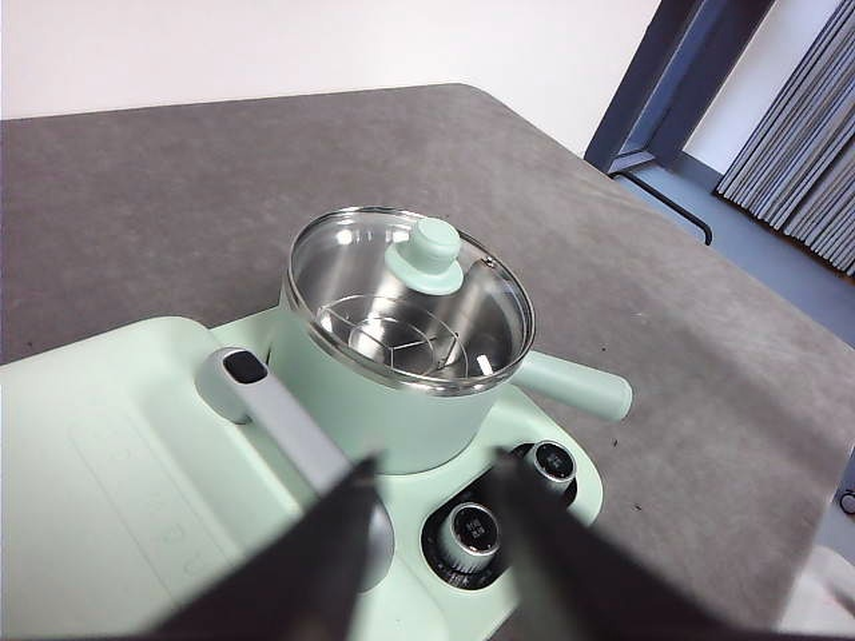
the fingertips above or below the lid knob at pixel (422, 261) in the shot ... below
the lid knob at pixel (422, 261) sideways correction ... left: 0.009 m
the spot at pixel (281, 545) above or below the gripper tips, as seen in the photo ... below
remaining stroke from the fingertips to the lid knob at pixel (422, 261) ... 0.228 m
